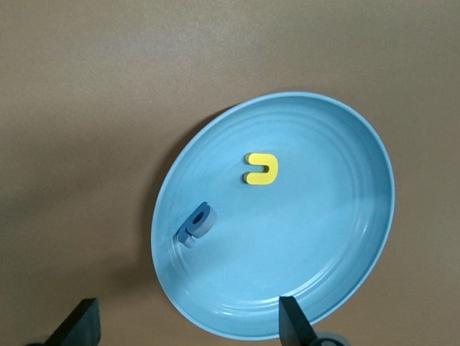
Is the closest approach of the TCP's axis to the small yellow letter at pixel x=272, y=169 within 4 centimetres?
no
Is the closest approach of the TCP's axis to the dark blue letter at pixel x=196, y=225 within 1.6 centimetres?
no
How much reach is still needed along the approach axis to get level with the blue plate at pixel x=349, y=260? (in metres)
about 0.099 metres
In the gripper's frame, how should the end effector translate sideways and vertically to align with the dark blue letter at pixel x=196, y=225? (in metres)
right 0.002 metres and up 0.029 metres
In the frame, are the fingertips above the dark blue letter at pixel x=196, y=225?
no
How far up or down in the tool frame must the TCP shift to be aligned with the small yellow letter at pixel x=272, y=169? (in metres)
up 0.068 metres
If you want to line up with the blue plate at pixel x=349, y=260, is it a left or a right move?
right
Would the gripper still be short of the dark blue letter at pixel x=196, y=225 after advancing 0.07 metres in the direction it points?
no
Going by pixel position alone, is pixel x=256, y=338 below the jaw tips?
yes
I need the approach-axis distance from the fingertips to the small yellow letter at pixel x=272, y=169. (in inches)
about 2.8 inches
